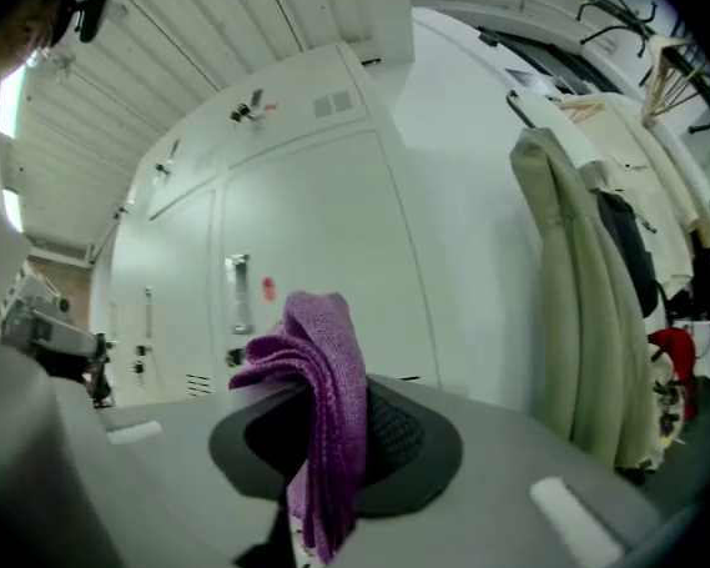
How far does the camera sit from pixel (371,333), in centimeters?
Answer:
20cm
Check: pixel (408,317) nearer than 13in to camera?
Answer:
yes
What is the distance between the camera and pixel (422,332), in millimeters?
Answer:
192mm
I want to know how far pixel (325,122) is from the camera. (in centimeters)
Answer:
25cm
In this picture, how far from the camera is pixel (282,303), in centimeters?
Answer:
22cm
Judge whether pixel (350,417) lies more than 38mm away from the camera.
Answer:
yes
